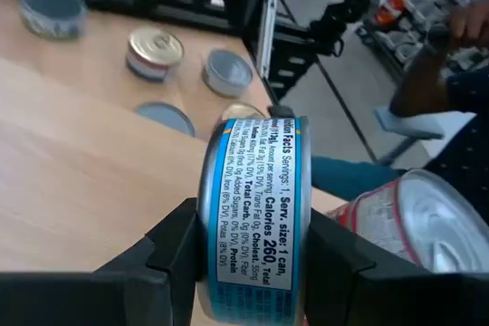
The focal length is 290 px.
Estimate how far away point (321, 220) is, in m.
0.085
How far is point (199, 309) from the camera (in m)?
0.174
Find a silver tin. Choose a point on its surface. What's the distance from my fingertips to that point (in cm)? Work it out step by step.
Where the fingertips would meet: at (242, 217), depth ≈ 11.0 cm
Silver tin: at (227, 73), depth ≈ 50.6 cm
Ahead = object depth - fingertip depth = 50.6 - 11.0 = 39.6 cm
Right of the fingertips ≈ 1.1 cm
Down from the fingertips ≈ -17.9 cm
Total distance = sqrt(ahead^2 + right^2 + down^2) = sqrt(39.6^2 + 1.1^2 + (-17.9)^2) = 43.5 cm
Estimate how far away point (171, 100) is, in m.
0.459
